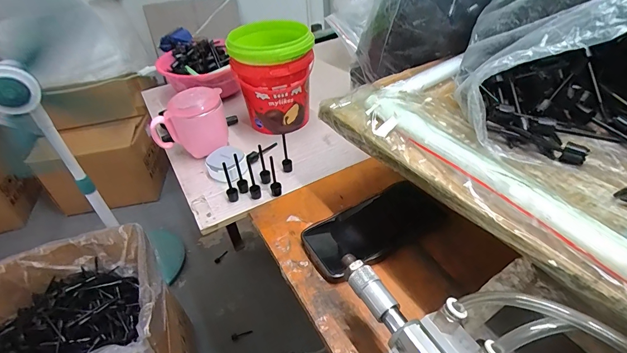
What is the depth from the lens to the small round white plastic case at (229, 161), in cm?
51.9
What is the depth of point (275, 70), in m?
0.524
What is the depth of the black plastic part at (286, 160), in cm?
50.6
